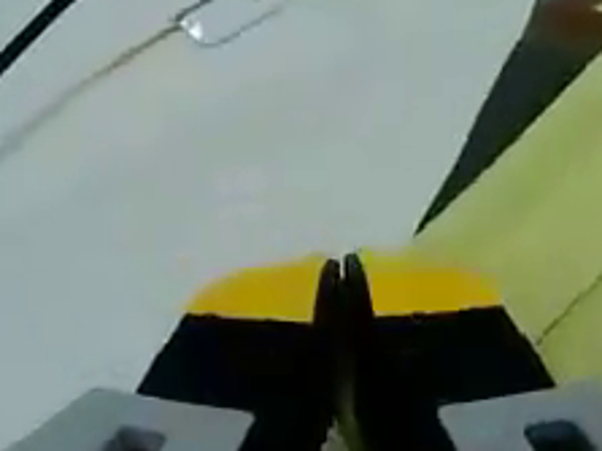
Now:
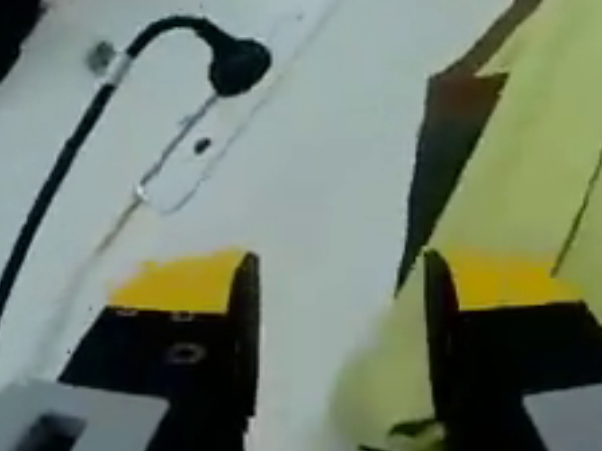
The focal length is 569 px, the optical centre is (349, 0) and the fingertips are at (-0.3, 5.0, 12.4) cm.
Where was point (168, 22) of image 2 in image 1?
out of view
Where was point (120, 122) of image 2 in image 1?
out of view
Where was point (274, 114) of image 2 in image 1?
out of view
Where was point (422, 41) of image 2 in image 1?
out of view
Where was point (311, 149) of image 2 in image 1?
[385, 28]
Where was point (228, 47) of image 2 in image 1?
out of view
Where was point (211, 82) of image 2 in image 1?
out of view
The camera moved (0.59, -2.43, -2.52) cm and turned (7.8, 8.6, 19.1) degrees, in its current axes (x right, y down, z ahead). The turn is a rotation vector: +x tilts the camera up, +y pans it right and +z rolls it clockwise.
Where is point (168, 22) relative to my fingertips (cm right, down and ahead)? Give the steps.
In image 1: out of view, so can't triangulate
Depth by eye ≈ 28.0 cm
Right of the camera ≈ -9.3 cm
Down from the camera ≈ 1.1 cm
From the fingertips = (right, down, depth) - fingertips = (-9.3, 1.1, 28.0) - (-0.3, 5.0, 12.4) = (-9.0, -3.9, 15.6) cm
Between the fingers? no
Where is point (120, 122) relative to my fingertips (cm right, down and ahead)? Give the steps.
In image 1: out of view, so can't triangulate
Depth by eye ≈ 34.7 cm
Right of the camera ≈ -15.1 cm
Down from the camera ≈ 8.0 cm
From the fingertips = (right, down, depth) - fingertips = (-15.1, 8.0, 34.7) - (-0.3, 5.0, 12.4) = (-14.8, 3.0, 22.3) cm
Between the fingers? no
